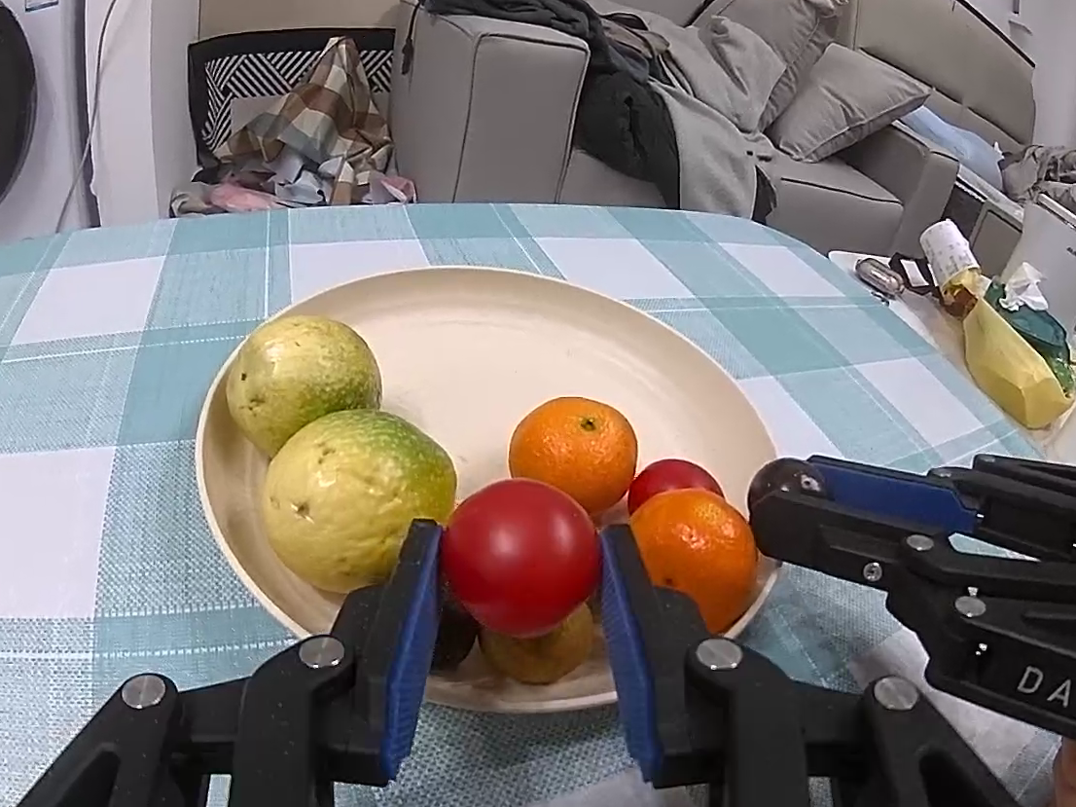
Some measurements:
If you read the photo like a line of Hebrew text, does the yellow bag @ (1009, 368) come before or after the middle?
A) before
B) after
A
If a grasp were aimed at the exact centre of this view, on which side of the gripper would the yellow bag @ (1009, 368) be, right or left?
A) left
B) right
B
